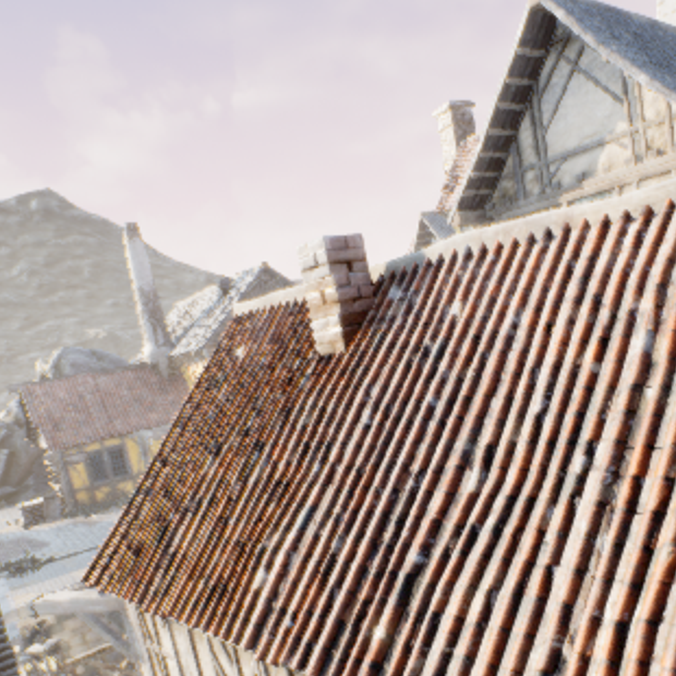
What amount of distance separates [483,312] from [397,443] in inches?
54.4

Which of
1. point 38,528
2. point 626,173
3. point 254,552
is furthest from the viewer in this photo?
point 38,528

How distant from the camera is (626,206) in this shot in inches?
222

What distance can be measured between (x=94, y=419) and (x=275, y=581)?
27.4 metres

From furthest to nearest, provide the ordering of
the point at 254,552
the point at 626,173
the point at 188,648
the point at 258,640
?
the point at 626,173
the point at 188,648
the point at 254,552
the point at 258,640

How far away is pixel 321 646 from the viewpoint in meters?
4.90

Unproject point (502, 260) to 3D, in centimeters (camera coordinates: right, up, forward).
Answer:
(152, 67, 641)

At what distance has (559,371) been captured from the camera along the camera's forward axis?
5036mm

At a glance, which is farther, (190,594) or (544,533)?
(190,594)

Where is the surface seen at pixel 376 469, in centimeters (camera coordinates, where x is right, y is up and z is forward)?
(34, -114, 585)

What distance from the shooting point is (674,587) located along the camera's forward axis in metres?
3.38

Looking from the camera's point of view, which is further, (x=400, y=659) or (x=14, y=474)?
(x=14, y=474)

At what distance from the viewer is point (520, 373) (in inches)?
210

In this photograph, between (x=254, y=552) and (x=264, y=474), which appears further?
(x=264, y=474)

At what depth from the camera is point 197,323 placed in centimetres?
3339

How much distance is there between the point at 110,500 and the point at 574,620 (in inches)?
1159

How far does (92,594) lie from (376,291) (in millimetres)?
4912

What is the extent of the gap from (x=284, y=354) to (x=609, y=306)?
175 inches

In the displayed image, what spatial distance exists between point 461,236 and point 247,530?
140 inches

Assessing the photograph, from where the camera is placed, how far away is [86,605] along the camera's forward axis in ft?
26.9

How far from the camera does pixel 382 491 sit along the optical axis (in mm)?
5606

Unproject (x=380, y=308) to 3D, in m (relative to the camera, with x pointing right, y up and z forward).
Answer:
(0.48, 0.27, 7.60)

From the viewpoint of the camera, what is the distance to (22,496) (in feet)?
121
